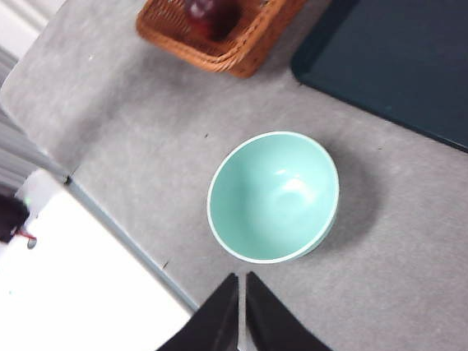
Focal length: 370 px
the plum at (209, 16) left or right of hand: Left.
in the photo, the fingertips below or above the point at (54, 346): Above.
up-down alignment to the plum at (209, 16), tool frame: 11.2 cm up.
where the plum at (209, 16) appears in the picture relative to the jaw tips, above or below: Above.
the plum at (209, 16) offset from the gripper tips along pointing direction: 38.5 cm.
